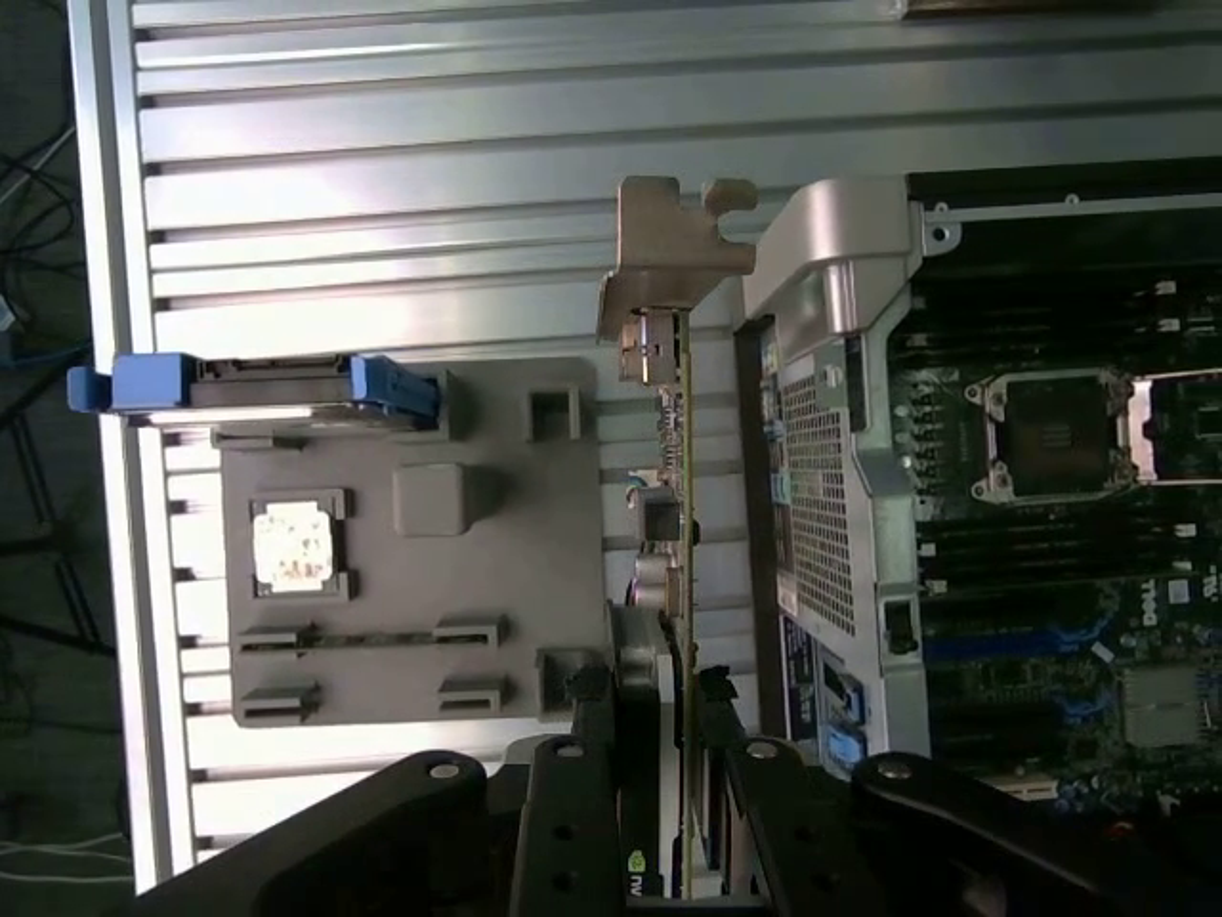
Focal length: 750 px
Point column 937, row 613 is 1.8cm above the table.
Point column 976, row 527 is 1.8cm above the table.
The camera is 44.2cm above the table.
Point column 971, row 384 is 1.8cm above the table.
